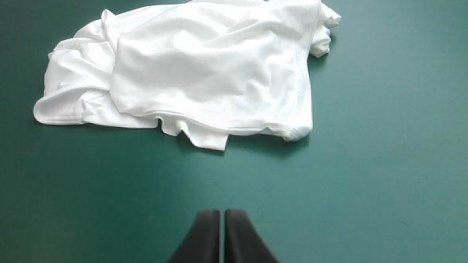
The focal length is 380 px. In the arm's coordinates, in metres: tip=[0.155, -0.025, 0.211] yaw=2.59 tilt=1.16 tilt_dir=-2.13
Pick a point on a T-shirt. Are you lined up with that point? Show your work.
T-shirt: pixel (200, 71)
Going straight down, the gripper lands: below the picture
Error right in the picture ≈ -0.019 m
Error up in the picture ≈ 0.267 m
Picture right, in the arm's axes = (cos(yaw), sin(yaw)) = (cos(2.59), sin(2.59)) = (-0.852, 0.524)
Picture up, in the arm's axes = (-sin(yaw), cos(yaw)) = (-0.524, -0.852)
Move = error right * picture right + error up * picture up = -0.019 * (-0.852, 0.524) + 0.267 * (-0.524, -0.852) = (-0.124, -0.237) m
New position = tip + move = (0.155, -0.025) + (-0.124, -0.237) = (0.031, -0.262) m
Length of the move = sqrt((-0.124)^2 + (-0.237)^2) = 0.267 m
Lined up (within 0.02 m)? 0.267 >= 0.02, so no
